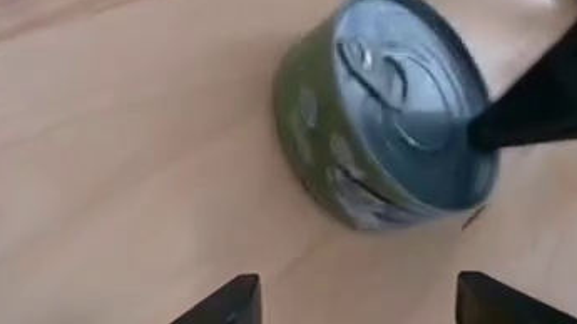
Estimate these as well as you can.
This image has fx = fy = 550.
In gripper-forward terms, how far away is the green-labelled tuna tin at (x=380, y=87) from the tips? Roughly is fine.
9 centimeters

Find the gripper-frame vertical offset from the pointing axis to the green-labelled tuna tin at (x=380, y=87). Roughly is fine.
3 centimeters up

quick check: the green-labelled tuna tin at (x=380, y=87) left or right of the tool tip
right

